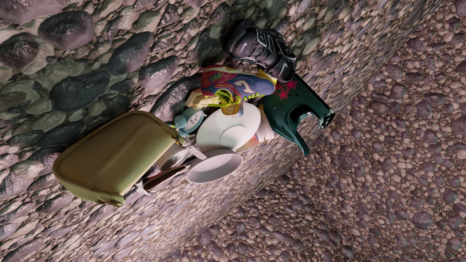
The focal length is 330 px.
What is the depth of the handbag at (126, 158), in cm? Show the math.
Edge pixels: (153, 114), (74, 195)
Actual span ≈ 23.9 cm
Span in the image = √((153 − 74)² + (195 − 114)²) = 113 px
Depth = focal length × actual span ÷ span in the image = 330 × 23.9 ÷ 113 = 69.8 cm
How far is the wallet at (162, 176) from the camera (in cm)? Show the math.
Edge pixels: (143, 188), (185, 165)
Actual span ≈ 14.6 cm
Span in the image = √((185 − 143)² + (188 − 165)²) = 48 px
Depth = focal length × actual span ÷ span in the image = 330 × 14.6 ÷ 48 = 100.4 cm
